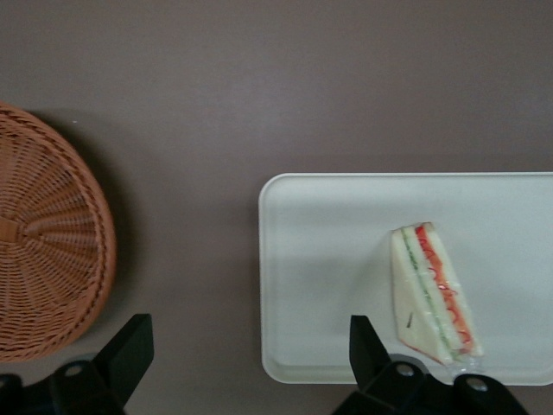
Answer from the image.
round reddish-brown basket pixel:
(43, 259)
cream tray (x, y):
(328, 259)
pixel of the sandwich:
(432, 290)
